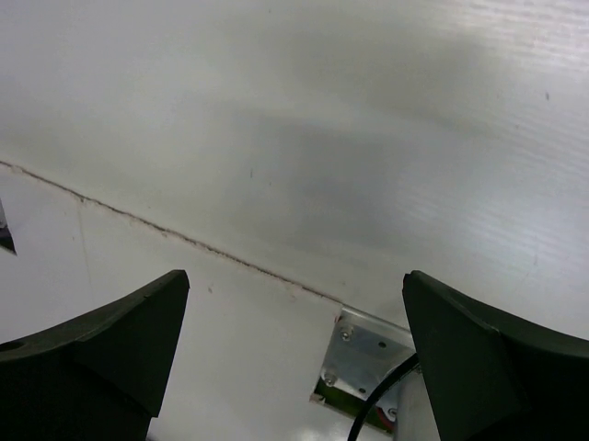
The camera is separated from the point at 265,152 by 27.3 cm.
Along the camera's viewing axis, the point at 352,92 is 23.3 cm out.
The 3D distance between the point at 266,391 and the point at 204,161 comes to 24.4 cm.
